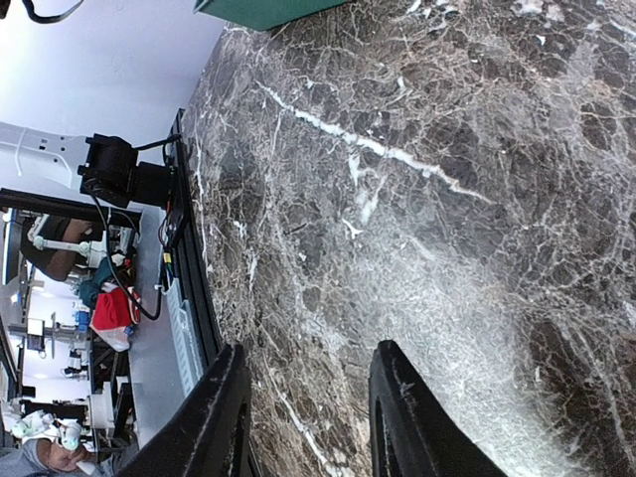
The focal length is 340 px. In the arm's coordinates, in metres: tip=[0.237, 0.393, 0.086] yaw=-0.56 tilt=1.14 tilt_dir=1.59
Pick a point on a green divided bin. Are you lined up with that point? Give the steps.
Green divided bin: at (261, 15)
Where the gripper would land, going straight down: (455, 342)
Gap right in the image ≈ -0.131 m
Gap up in the image ≈ 0.291 m
Image right, in the arm's axes = (cos(yaw), sin(yaw)) = (cos(-0.56), sin(-0.56)) = (0.847, -0.531)
Image up, in the arm's axes = (-sin(yaw), cos(yaw)) = (0.531, 0.847)
Move = gap right × image right + gap up × image up = -0.131 × (0.847, -0.531) + 0.291 × (0.531, 0.847) = (0.044, 0.316) m
Goal = tip + move = (0.237, 0.393) + (0.044, 0.316) = (0.281, 0.709) m
Length of the move = √(0.044² + 0.316²) = 0.319 m
Lined up (within 0.02 m)? 0.319 ≥ 0.02, so no
